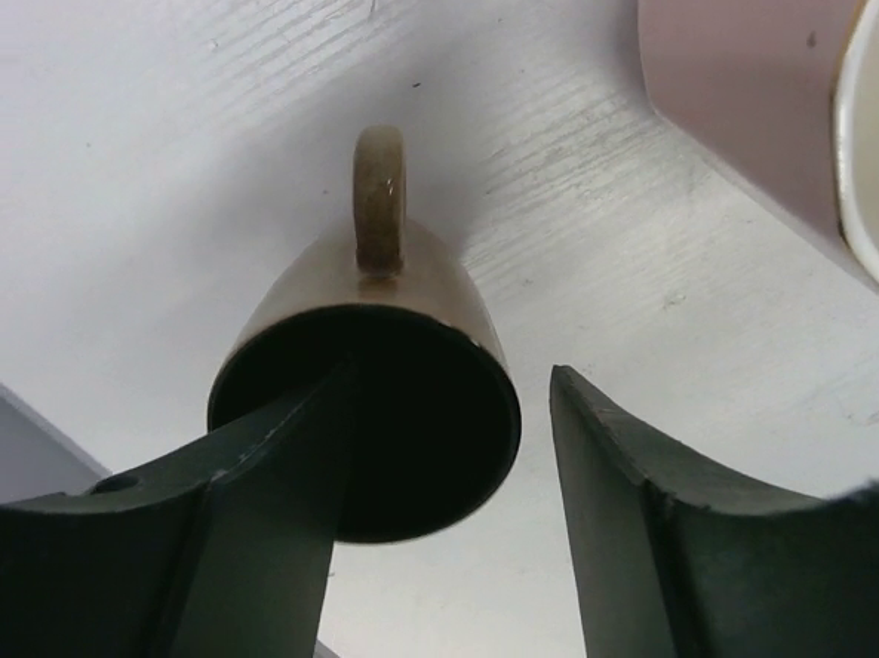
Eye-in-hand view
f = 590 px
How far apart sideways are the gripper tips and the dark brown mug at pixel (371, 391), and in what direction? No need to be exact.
1 inch to the left

